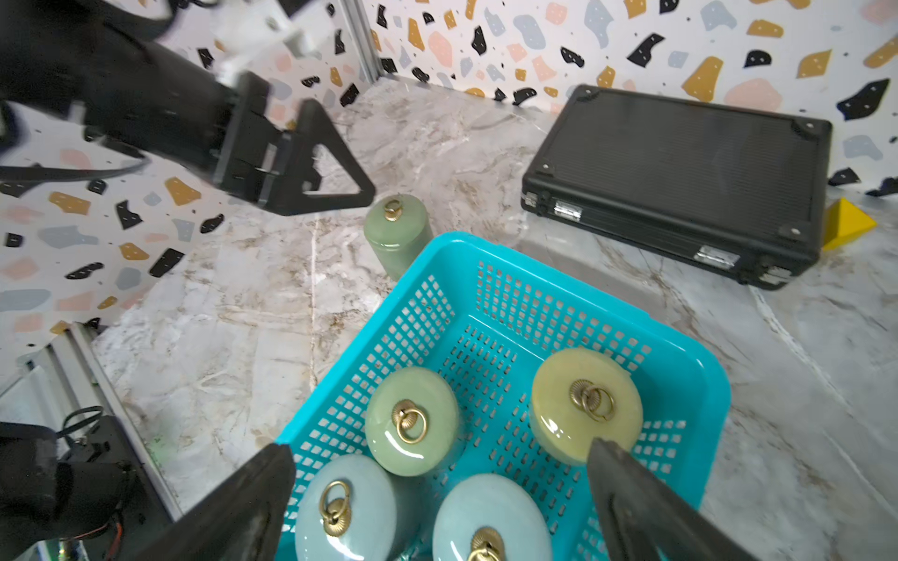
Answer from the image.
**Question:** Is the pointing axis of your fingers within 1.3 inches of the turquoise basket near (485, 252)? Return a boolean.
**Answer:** False

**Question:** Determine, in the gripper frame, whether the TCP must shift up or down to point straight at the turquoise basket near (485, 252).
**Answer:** Down.

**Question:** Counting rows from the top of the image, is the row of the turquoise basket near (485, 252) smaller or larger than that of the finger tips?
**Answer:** Smaller.

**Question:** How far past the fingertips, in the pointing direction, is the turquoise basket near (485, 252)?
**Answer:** 227 millimetres.

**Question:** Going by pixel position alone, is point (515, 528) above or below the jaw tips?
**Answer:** Below.

